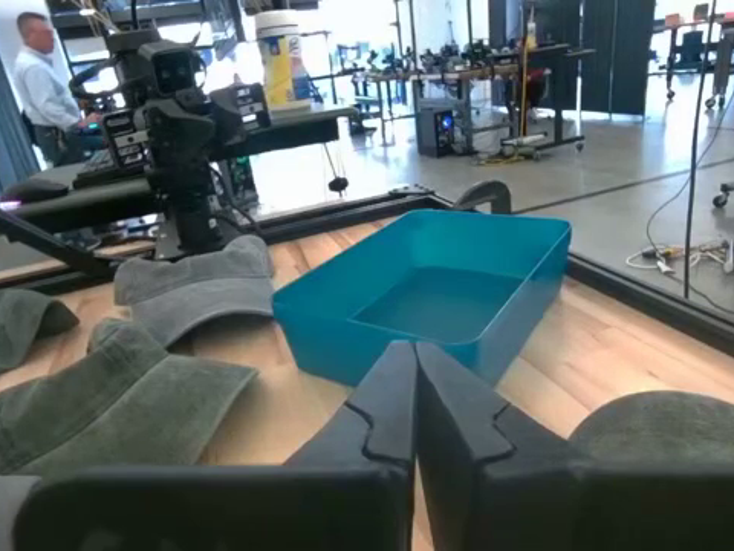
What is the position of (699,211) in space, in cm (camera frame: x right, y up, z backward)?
(202.9, 38.6, -300.1)

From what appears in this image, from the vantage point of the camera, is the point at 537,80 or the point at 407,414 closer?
the point at 407,414

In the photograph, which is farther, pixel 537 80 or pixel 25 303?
pixel 537 80

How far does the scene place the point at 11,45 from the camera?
11.251 ft

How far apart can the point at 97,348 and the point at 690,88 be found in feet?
19.756

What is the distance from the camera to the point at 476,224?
0.546m

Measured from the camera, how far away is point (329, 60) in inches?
193.27

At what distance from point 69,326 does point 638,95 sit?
5.517 m

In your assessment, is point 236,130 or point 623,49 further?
point 623,49

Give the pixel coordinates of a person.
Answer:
[35,69]

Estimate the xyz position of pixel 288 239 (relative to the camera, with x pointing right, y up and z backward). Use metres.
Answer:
(-0.120, 0.054, -0.759)

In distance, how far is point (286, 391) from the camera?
0.404 metres

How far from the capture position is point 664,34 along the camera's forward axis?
4.764m

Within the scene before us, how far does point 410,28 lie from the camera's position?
4.900 meters

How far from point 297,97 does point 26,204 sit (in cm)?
60.5

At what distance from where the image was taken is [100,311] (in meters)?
0.599

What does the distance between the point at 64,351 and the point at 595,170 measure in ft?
14.066

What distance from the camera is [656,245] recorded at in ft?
8.533
